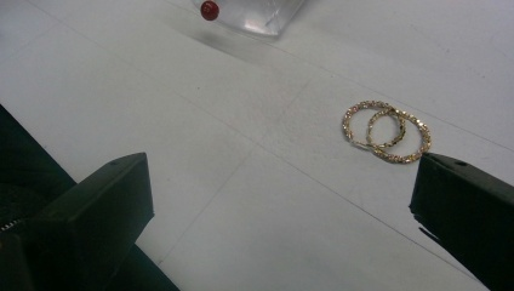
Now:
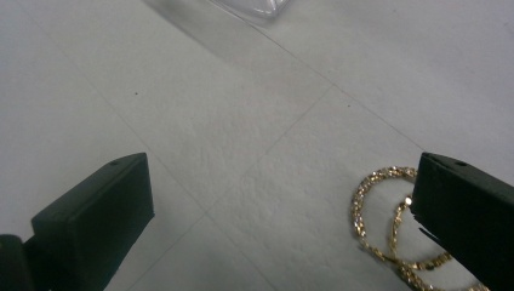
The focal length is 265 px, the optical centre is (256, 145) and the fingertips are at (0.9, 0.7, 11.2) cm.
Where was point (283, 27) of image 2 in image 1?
[284, 41]
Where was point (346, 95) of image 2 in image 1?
[328, 71]
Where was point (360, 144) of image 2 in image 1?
[342, 94]
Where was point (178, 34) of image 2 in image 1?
[219, 53]
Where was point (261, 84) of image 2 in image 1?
[277, 72]
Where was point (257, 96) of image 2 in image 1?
[276, 79]
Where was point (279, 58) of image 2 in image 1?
[285, 58]
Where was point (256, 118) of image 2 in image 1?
[277, 90]
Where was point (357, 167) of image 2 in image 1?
[342, 107]
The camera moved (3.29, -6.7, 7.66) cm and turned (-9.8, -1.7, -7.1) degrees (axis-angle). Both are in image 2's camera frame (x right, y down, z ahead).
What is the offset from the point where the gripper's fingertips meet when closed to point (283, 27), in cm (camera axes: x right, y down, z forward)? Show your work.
Same point in image 1: (284, 41)
Lens distortion: small
With the camera's turn undone = (284, 41) rotated by (9.8, 1.7, 7.1) degrees = (312, -11)
Parallax in y = -11 − 27 = -38 px
Pixels from centre = -11 − 145 = -156 px
Depth = (focal length × move down − pixels from centre × move ahead) ÷ parallax = (265 × (-6.7) − (-156) × 7.66) ÷ (-38) = (-1775.5 − (-1194.96)) ÷ (-38) = -580.54 ÷ (-38) = 15.3 cm
Right of the camera = (x − centre x) × depth ÷ focal length = (283 − 256) × 15.3 ÷ 265 = 1.6 cm
Down from the camera = (y − centre y) × depth ÷ focal length = (27 − 145) × 15.3 ÷ 265 = -6.8 cm
From the fingertips = (right, down, depth) − fingertips = (1.6, -6.8, 15.3) − (0.9, 0.7, 11.2) = (0.7, -7.5, 4.1) cm
Between the fingers? no
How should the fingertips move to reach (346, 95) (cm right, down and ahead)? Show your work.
Same point in image 1: (328, 71)
Lens distortion: small
With the camera's turn undone = (328, 71) rotated by (9.8, 1.7, 7.1) degrees = (354, 29)
Parallax in y = 29 − 95 = -66 px
Pixels from centre = 29 − 145 = -116 px
Depth = (focal length × move down − pixels from centre × move ahead) ÷ parallax = (265 × (-6.7) − (-116) × 7.66) ÷ (-66) = (-1775.5 − (-888.56)) ÷ (-66) = -886.94 ÷ (-66) = 13.4 cm
Right of the camera = (x − centre x) × depth ÷ focal length = (346 − 256) × 13.4 ÷ 265 = 4.6 cm
Down from the camera = (y − centre y) × depth ÷ focal length = (95 − 145) × 13.4 ÷ 265 = -2.5 cm
From the fingertips = (right, down, depth) − fingertips = (4.6, -2.5, 13.4) − (0.9, 0.7, 11.2) = (3.7, -3.2, 2.2) cm
Between the fingers? no
